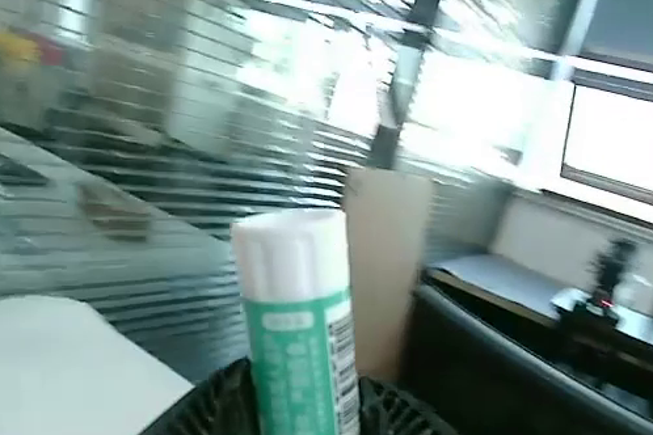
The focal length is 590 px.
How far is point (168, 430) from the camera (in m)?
0.11
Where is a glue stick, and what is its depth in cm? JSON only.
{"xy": [302, 404], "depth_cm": 12.0}
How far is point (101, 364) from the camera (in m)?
0.67
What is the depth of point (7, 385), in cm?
57.8
